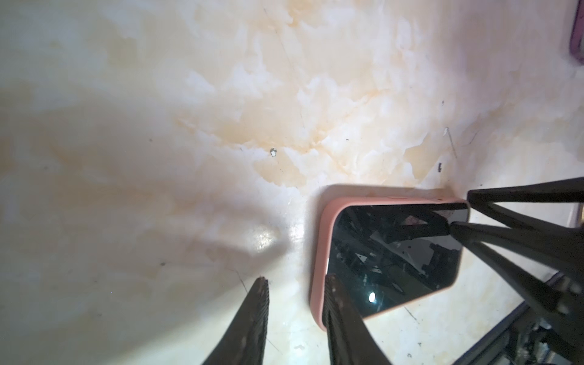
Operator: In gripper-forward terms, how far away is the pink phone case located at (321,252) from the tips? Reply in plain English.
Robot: The forward offset of the pink phone case located at (321,252) from the gripper's fingertips along the gripper's axis is 22 millimetres.
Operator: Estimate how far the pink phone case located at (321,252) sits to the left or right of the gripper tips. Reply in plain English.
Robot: Centering the tool tip on the pink phone case located at (321,252) calls for a sideways translation of 16 millimetres right.
